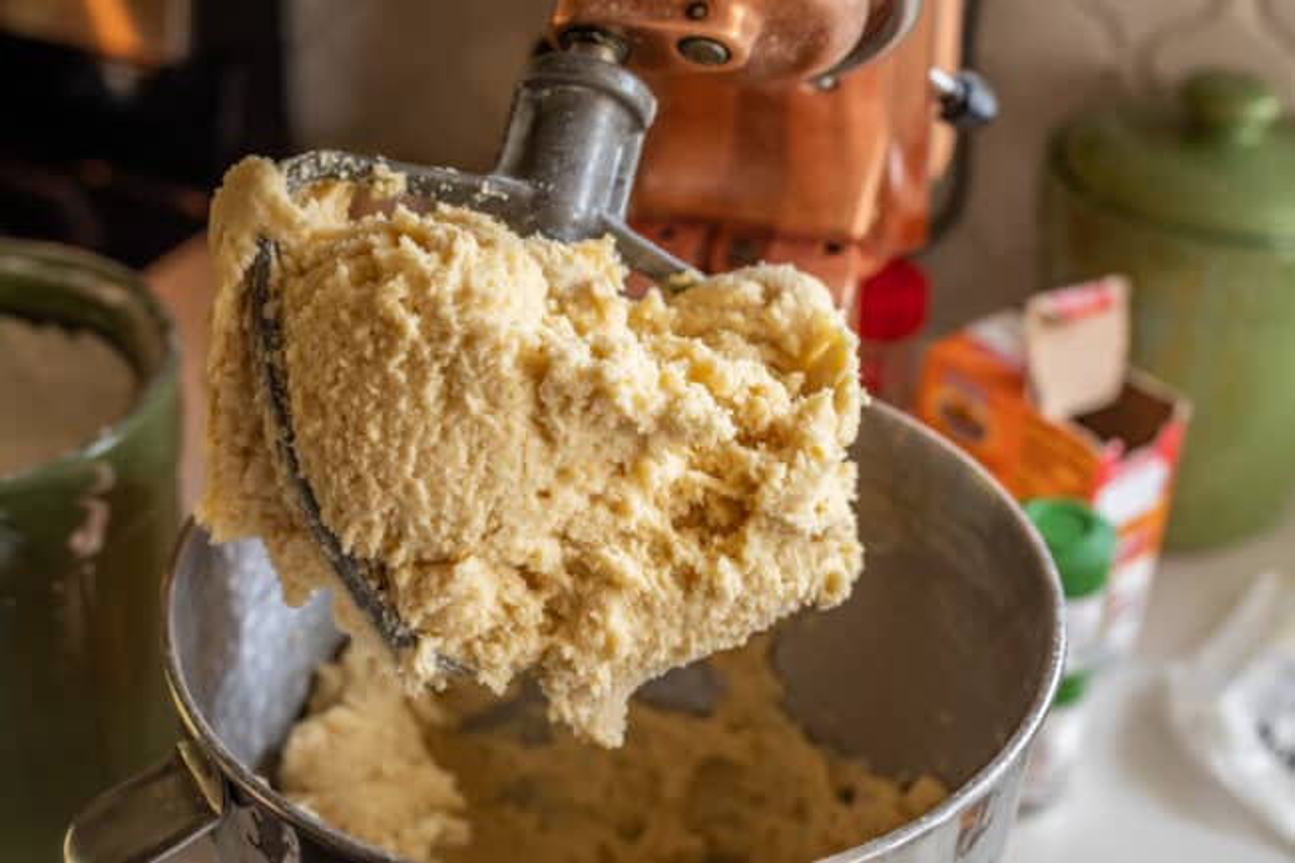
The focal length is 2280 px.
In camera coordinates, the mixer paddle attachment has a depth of 56.5 centimeters.
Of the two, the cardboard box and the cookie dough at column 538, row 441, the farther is the cardboard box.
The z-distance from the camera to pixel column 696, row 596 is 56.4 centimeters.
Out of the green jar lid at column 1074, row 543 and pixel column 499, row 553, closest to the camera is pixel column 499, row 553.
